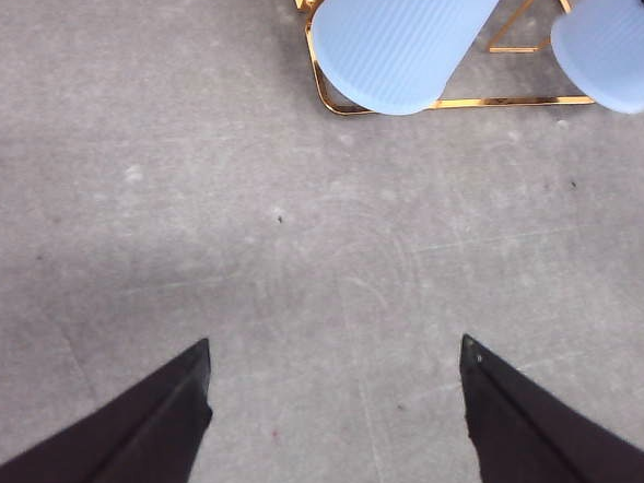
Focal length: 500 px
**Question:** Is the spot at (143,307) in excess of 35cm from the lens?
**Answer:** no

